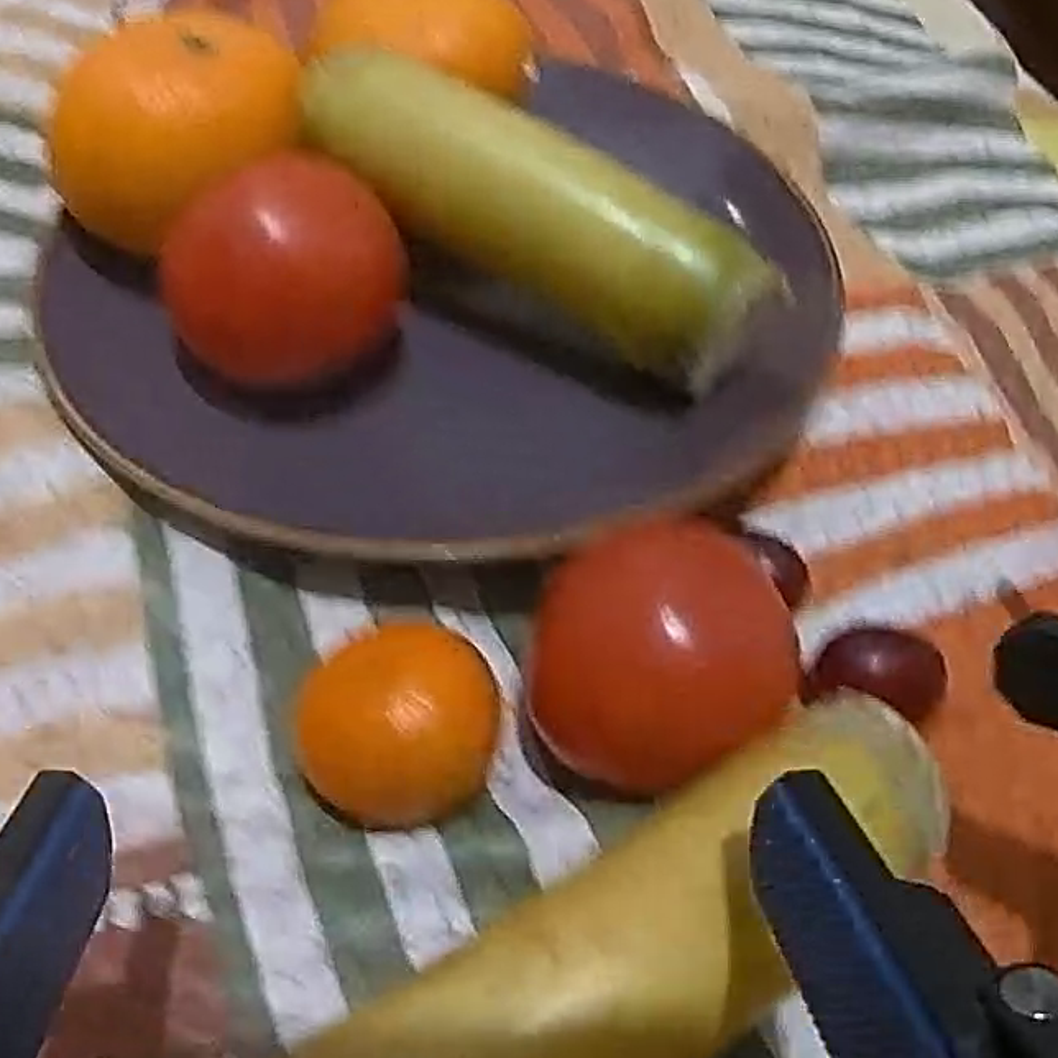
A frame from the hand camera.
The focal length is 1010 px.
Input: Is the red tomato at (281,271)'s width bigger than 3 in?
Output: no
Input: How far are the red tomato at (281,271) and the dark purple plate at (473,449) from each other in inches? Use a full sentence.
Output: The distance of the red tomato at (281,271) from the dark purple plate at (473,449) is about 2.2 in.
